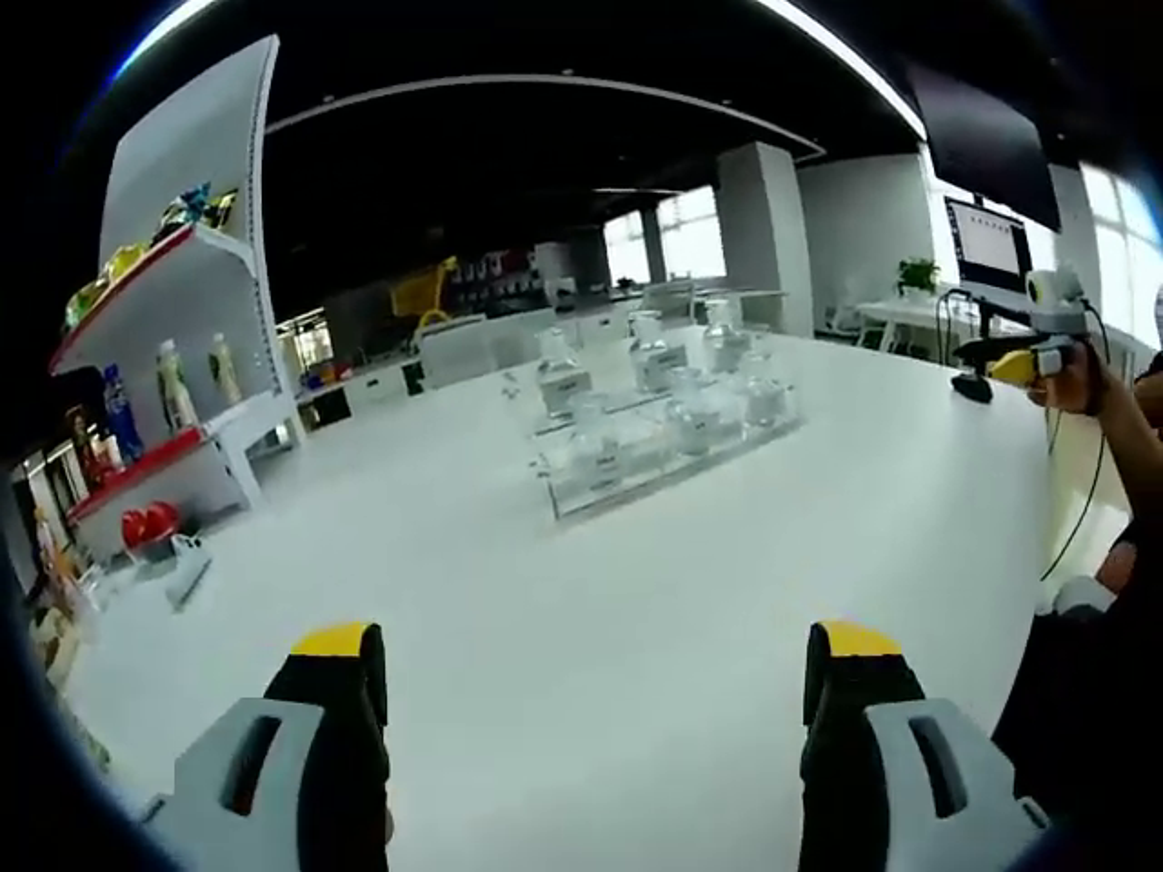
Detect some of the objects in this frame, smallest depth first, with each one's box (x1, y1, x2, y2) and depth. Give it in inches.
- clear glass bottle: [569, 392, 623, 490]; 13.8 in
- clear glass bottle: [538, 327, 592, 416]; 14.3 in
- clear glass bottle: [667, 367, 721, 456]; 15.1 in
- clear glass bottle: [631, 311, 687, 392]; 15.7 in
- clear glass bottle: [740, 351, 787, 427]; 16.5 in
- clear glass bottle: [703, 298, 750, 374]; 17.2 in

